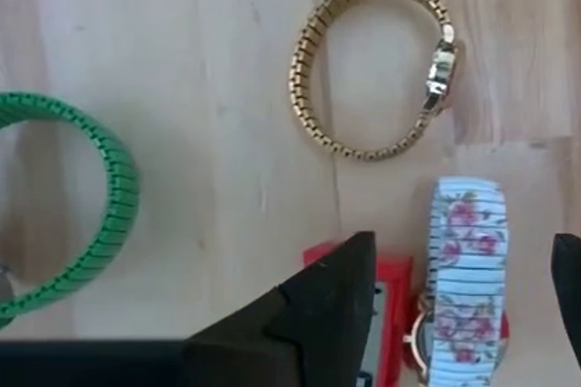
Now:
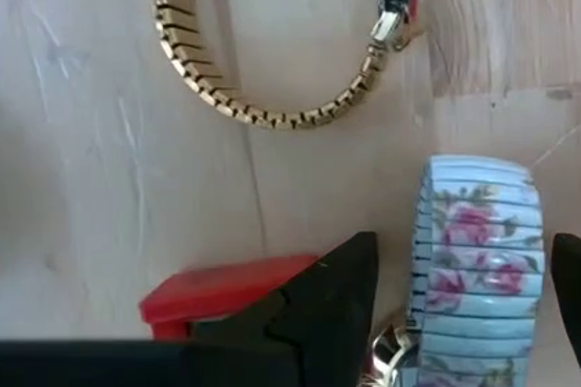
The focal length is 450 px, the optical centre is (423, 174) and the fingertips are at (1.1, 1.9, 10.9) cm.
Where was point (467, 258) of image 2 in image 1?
[461, 233]
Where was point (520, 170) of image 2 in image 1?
[494, 183]
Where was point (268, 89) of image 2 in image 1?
[351, 135]
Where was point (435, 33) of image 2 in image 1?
[458, 106]
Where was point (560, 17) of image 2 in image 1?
[538, 96]
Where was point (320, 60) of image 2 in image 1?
[385, 118]
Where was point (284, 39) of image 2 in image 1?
[364, 105]
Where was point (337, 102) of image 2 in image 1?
[398, 145]
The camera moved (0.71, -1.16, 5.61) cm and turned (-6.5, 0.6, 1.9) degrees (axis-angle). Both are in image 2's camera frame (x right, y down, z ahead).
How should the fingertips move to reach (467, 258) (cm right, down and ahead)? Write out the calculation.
Match in image 1: (461, 233)
Lens distortion: small
With the camera's turn undone = (461, 233) rotated by (6.5, -0.6, -1.9) degrees = (457, 180)
Parallax in y = 180 - 258 = -78 px
Pixels from centre = 180 - 174 = 6 px
Depth = (focal length × move down - pixels from centre × move ahead) / parallax = (450 × (-1.16) - 6 × 5.61) / (-78) = (-522 - 33.66) / (-78) = -555.66 / (-78) = 7.1 cm
Right of the camera = (x - centre x) × depth / focal length = (467 - 423) × 7.1 / 450 = 0.7 cm
Down from the camera = (y - centre y) × depth / focal length = (258 - 174) × 7.1 / 450 = 1.3 cm
From the fingertips = (right, down, depth) - fingertips = (0.7, 1.3, 7.1) - (1.1, 1.9, 10.9) = (-0.4, -0.6, -3.8) cm
If I closed now, would that point be between the fingertips? no
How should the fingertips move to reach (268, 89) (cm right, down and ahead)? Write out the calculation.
Match in image 1: (351, 135)
Lens distortion: small
With the camera's turn undone = (351, 135) rotated by (6.5, -0.6, -1.9) degrees = (343, 85)
Parallax in x = 343 - 268 = 75 px
Pixels from centre = 343 - 423 = -80 px
Depth = (focal length × move right - pixels from centre × move ahead) / parallax = (450 × 0.71 - (-80) × 5.61) / 75 = (319.5 - (-448.8)) / 75 = 768.3 / 75 = 10.2 cm
Right of the camera = (x - centre x) × depth / focal length = (268 - 423) × 10.2 / 450 = -3.5 cm
Down from the camera = (y - centre y) × depth / focal length = (89 - 174) × 10.2 / 450 = -1.9 cm
From the fingertips = (right, down, depth) - fingertips = (-3.5, -1.9, 10.2) - (1.1, 1.9, 10.9) = (-4.6, -3.8, -0.7) cm
If I closed now, would that point be between the fingertips? no
